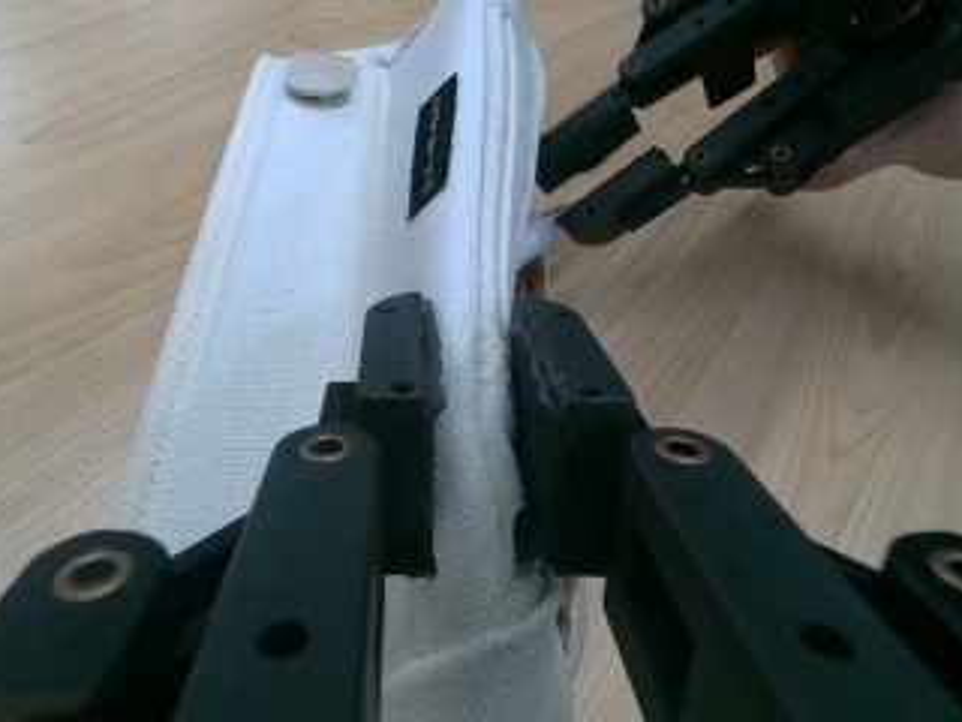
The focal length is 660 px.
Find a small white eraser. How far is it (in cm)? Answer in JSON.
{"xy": [323, 70], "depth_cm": 23.9}
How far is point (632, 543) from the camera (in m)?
0.076
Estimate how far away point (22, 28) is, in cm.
25.6
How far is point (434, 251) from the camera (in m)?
0.135
